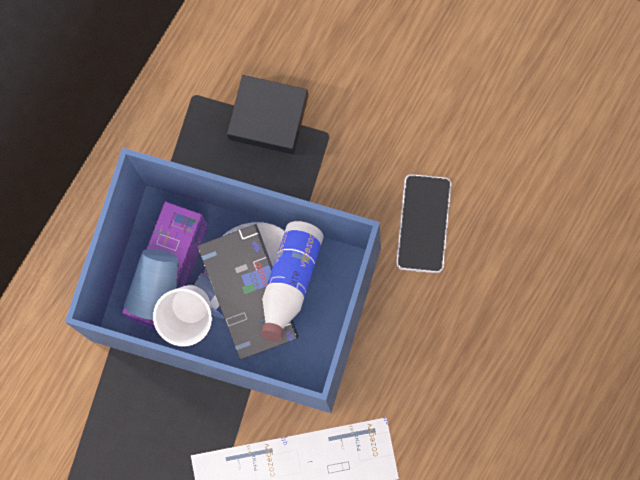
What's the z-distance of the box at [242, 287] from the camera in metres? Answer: About 2.56 m from the camera.
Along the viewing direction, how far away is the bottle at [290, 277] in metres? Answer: The bottle at [290, 277] sits about 2.51 m away.
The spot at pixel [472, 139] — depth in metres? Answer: Close to 2.76 m.
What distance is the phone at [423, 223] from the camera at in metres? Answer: Approximately 2.73 m.
